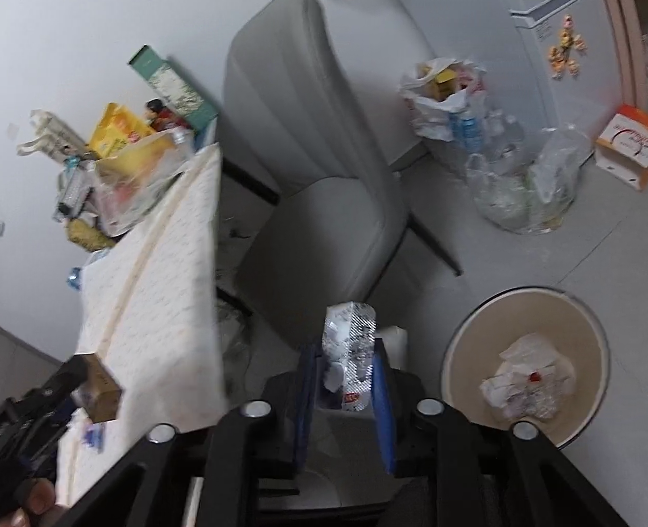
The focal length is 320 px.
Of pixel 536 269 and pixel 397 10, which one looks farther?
pixel 397 10

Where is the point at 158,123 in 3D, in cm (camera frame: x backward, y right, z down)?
(-78.5, -49.5, -41.3)

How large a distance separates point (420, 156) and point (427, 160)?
0.116 feet

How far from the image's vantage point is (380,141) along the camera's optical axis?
116.5 centimetres

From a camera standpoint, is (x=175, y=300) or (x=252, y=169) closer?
(x=175, y=300)

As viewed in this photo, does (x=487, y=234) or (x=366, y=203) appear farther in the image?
(x=487, y=234)

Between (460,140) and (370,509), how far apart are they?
0.930m

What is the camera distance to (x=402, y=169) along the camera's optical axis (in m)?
1.290

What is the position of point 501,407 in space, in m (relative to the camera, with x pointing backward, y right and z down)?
(-0.493, 0.336, 0.276)

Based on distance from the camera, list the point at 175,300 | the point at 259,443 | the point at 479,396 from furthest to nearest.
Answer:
the point at 479,396 → the point at 175,300 → the point at 259,443

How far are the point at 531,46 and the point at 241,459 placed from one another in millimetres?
878

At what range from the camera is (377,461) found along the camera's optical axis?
0.789 m

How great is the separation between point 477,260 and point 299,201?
1.847 feet

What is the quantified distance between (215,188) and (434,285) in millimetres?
738

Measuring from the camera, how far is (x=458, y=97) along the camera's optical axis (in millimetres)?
781

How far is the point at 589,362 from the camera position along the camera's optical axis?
0.323 meters

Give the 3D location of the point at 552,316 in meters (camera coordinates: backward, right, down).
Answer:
(-0.391, 0.348, 0.080)

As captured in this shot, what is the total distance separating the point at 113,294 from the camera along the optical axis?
57.4 cm

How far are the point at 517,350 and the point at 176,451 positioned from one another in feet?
2.008

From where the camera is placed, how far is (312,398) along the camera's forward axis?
0.091m

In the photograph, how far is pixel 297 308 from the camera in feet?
2.130

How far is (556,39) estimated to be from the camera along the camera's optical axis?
0.466 m

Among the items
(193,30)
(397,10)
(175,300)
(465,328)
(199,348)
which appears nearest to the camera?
(199,348)
